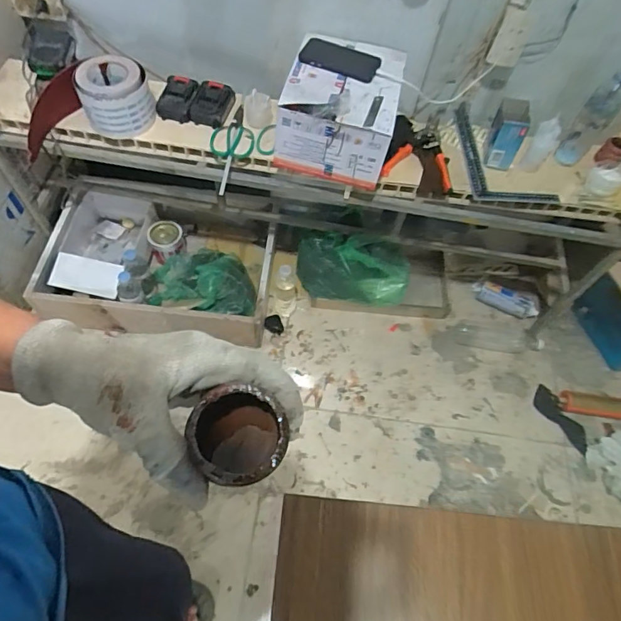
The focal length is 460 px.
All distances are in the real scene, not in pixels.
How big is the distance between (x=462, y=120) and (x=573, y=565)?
0.943m

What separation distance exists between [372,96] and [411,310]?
2.223 feet

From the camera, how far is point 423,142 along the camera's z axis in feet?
3.281

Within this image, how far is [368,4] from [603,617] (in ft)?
3.456

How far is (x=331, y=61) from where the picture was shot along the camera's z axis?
0.898 metres

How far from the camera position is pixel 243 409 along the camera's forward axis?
294mm

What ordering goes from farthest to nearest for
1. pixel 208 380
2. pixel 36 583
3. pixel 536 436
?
pixel 536 436 → pixel 36 583 → pixel 208 380

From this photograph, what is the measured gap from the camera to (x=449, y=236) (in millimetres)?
1412

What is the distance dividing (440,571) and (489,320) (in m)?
1.104

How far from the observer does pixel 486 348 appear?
1331mm

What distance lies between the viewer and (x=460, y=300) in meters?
1.387

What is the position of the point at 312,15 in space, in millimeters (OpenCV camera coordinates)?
(5, -654, 1028)

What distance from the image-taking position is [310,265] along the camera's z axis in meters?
1.293

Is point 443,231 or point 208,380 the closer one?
point 208,380

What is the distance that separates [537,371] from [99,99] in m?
1.255

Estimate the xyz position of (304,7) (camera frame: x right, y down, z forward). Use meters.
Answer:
(-0.013, -0.666, 1.021)

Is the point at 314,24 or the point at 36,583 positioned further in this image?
the point at 314,24

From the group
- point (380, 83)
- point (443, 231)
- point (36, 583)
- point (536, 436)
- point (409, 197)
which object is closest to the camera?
point (36, 583)

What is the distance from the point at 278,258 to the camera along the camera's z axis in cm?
137.8

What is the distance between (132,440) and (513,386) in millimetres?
1229

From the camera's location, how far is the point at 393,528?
1.216ft

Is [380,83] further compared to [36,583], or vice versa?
[380,83]

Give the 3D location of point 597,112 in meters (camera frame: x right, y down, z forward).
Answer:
(0.554, -0.382, 0.895)
